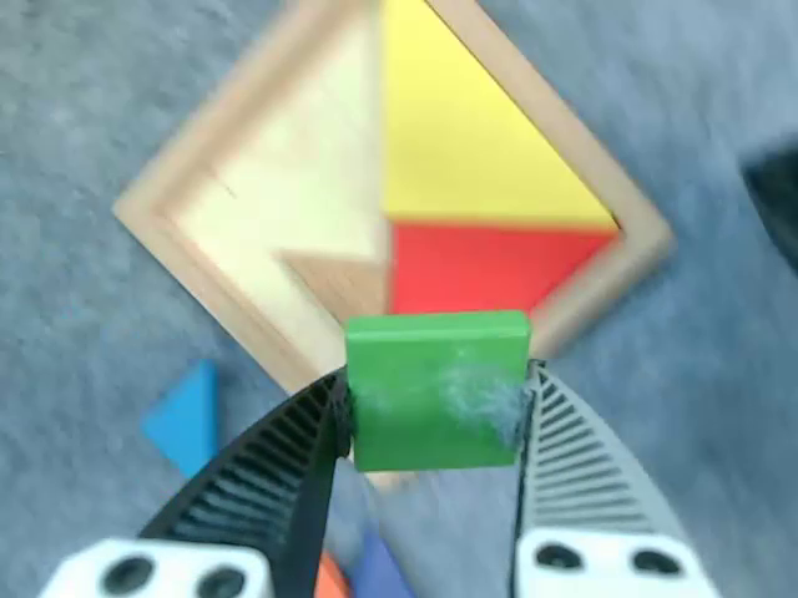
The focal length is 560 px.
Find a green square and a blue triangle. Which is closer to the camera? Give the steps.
Green square: pixel (437, 380), depth ≈ 11.5 cm
Blue triangle: pixel (181, 424), depth ≈ 18.7 cm
Depths: 11.5 < 18.7
Closer to the camera: green square
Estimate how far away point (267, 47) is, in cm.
16.3
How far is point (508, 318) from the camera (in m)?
0.113
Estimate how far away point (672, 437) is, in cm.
18.2
